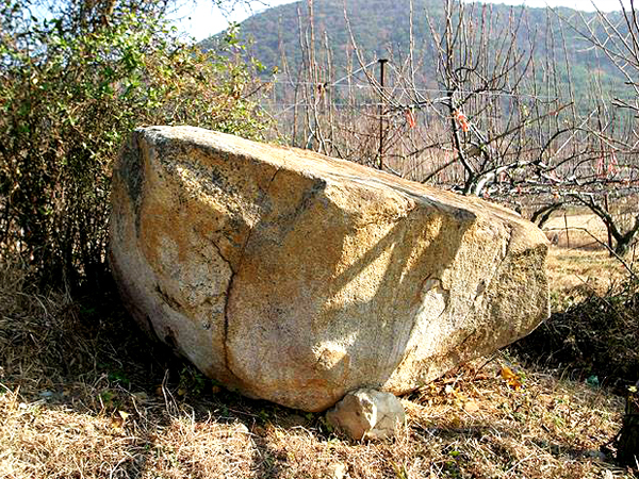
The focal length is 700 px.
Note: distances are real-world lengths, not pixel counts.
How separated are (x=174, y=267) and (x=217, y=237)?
27cm

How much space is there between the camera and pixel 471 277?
3787mm

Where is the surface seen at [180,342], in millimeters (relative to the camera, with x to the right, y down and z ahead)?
(-706, 522, 3535)

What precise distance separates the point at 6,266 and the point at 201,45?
1924mm

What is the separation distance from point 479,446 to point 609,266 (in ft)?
17.8

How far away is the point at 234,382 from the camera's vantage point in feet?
11.4

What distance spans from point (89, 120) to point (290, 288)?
1747mm

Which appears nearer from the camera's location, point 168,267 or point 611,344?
point 168,267

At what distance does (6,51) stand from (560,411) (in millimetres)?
3833

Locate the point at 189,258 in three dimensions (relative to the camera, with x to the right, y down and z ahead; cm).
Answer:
(-62, 9, 329)

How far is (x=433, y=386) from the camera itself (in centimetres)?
414

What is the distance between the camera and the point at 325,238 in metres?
3.16

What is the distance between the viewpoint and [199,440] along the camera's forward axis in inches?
127

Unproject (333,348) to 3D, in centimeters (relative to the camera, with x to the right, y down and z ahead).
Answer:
(7, 52, 335)

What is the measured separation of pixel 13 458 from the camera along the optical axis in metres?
2.91

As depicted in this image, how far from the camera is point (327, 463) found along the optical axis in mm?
3268

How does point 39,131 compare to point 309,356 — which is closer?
point 309,356

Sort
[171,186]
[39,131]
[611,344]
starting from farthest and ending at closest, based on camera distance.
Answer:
[611,344] > [39,131] > [171,186]

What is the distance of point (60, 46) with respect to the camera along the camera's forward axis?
4.02 metres

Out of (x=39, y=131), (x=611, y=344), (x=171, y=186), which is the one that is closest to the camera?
(x=171, y=186)

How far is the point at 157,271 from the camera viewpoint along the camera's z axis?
340cm

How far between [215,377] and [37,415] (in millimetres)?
843

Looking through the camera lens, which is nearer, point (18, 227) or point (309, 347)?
point (309, 347)
